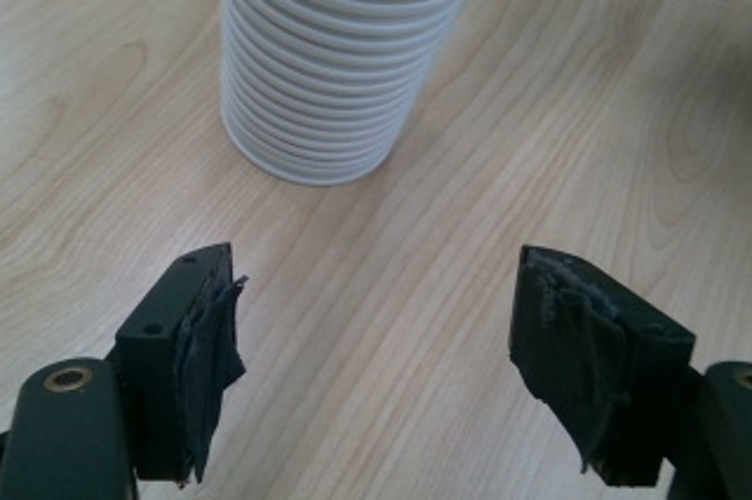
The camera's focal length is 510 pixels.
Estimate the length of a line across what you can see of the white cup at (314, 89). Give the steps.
Actual size ~ 6.9 cm
Edge pixels: (222, 89), (419, 89)
Apparent size = 419 - 222 = 197 px
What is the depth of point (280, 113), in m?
0.165
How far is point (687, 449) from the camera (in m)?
0.069
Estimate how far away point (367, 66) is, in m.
0.145
